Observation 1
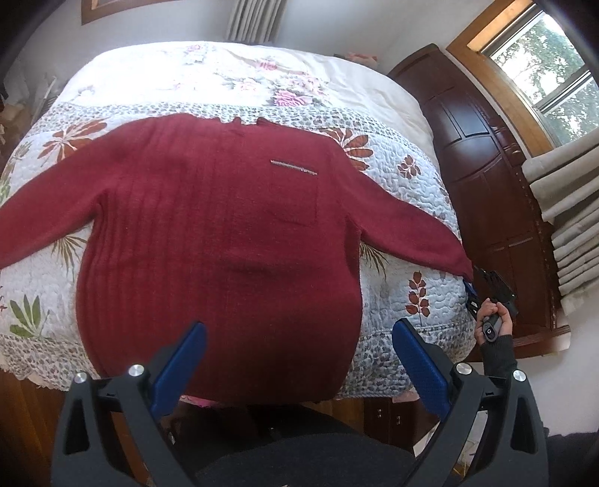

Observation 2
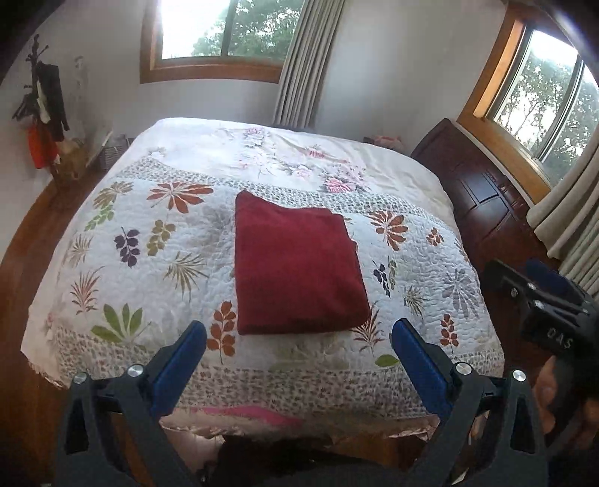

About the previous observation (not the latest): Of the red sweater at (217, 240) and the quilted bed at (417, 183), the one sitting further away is the quilted bed.
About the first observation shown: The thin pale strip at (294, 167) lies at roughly 0.361 metres from the camera.
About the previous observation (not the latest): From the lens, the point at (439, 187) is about 0.550 metres away.
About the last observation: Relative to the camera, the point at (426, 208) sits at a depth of 0.990 metres.
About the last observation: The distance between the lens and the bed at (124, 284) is 0.363 metres.
